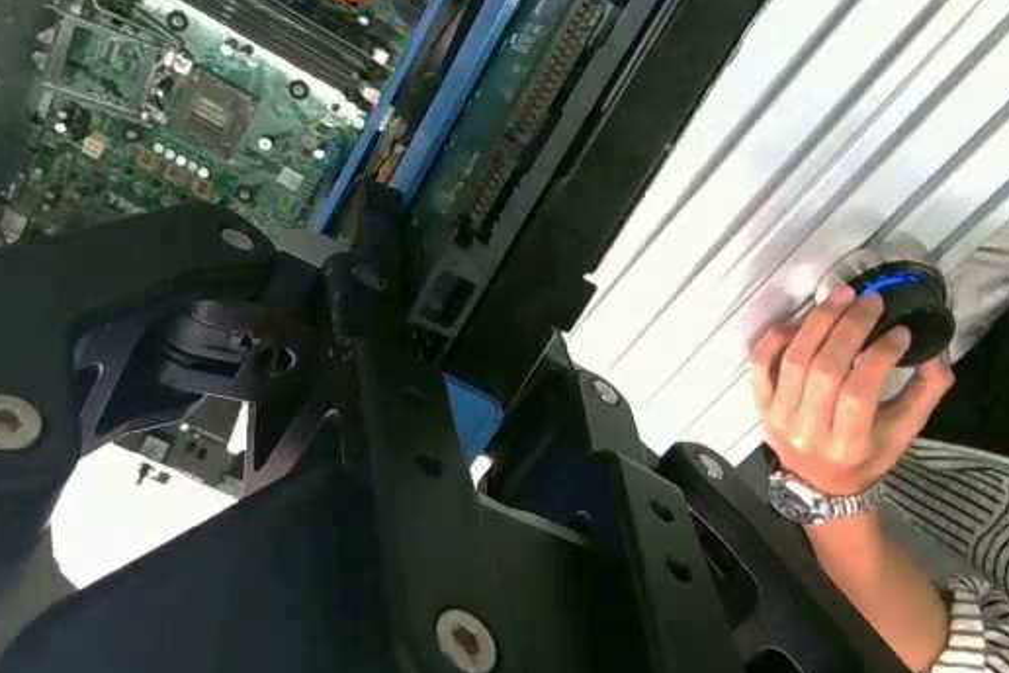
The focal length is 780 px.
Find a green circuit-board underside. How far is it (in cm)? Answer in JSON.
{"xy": [542, 110], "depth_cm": 11.4}
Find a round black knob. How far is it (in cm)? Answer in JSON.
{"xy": [906, 308], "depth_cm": 45.2}
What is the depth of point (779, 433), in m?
0.52
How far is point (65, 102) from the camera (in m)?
0.45
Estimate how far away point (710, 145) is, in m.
0.46
